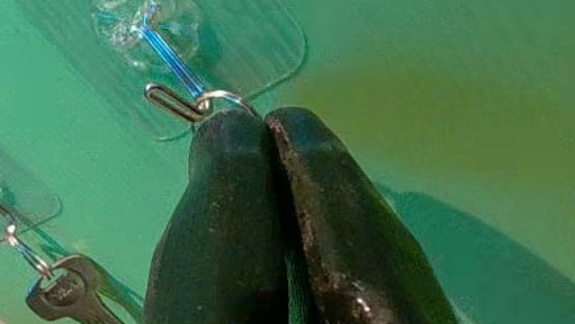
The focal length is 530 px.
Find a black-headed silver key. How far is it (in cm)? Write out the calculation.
Location: (74, 297)
Endpoints: (81, 323), (102, 267)
Span in the image = √((102 - 81)² + (323 - 267)²) = 60 px
Real span ≈ 2.4 cm
Depth = focal length · real span / span in the image = 530 · 2.4 / 60 = 21.2 cm
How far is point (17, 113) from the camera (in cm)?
15.8
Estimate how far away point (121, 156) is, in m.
0.152
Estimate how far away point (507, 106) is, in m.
0.104
